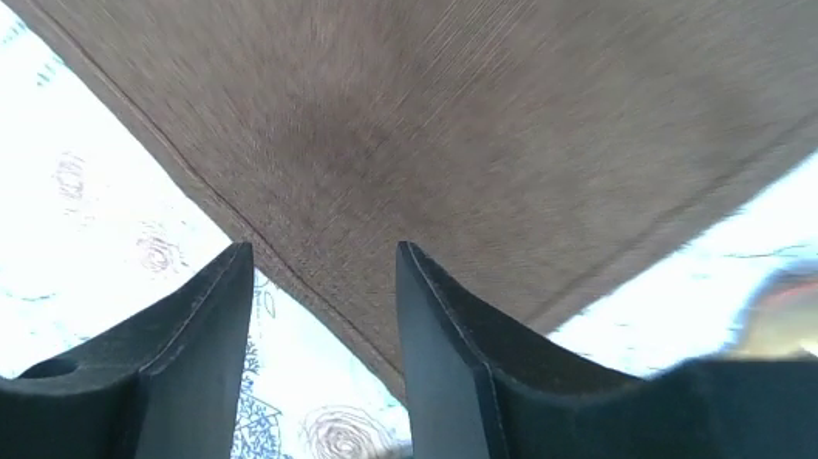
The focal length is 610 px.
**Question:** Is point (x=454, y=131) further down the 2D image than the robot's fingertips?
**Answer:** No.

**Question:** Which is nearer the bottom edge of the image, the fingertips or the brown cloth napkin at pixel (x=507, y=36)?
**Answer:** The fingertips are nearer the bottom of the image than the brown cloth napkin at pixel (x=507, y=36).

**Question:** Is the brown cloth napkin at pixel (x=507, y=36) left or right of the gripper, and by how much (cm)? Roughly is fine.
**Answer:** 5 cm to the right, approximately.

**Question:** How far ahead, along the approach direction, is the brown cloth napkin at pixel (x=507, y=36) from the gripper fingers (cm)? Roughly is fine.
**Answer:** Still 6 cm.

